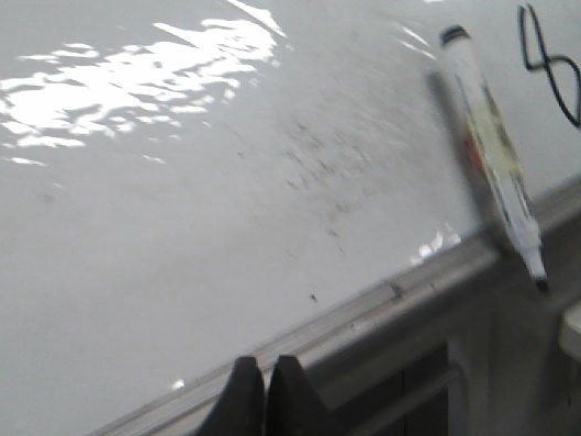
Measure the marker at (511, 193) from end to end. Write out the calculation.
Physical span ≈ 14.7 cm
Opposite edges: (450, 27), (546, 289)
Apparent span = √((546 − 450)² + (289 − 27)²) = 279 px
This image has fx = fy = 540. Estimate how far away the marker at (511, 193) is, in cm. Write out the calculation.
Depth = focal length × physical span ÷ apparent span = 540 × 14.7 ÷ 279 = 28.5 cm
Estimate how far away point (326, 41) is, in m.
0.29
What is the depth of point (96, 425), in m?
0.21
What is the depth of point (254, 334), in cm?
23.5
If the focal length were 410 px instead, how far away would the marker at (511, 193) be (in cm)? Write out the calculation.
Depth = focal length × physical span ÷ apparent span = 410 × 14.7 ÷ 279 = 21.6 cm
